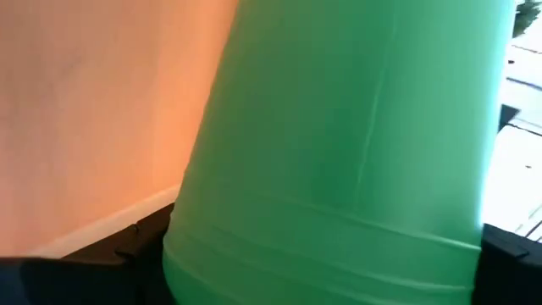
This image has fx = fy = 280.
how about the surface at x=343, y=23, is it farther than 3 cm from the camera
yes
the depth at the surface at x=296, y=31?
about 6.3 cm
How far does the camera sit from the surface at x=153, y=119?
about 16.1 cm
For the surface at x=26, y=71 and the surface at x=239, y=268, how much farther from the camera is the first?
about 4.0 cm
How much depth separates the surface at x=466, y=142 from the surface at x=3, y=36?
about 2.8 cm
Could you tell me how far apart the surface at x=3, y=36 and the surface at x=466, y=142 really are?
about 14.3 cm
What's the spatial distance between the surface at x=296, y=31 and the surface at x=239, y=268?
about 5.5 cm
